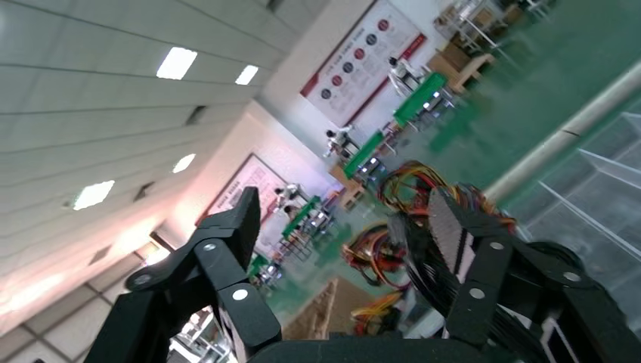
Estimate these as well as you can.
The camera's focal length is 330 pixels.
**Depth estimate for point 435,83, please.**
264.6 inches.

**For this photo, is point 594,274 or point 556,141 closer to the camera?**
Point 594,274.

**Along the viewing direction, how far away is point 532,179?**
22.5 inches.

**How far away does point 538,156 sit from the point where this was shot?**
22.1 inches.

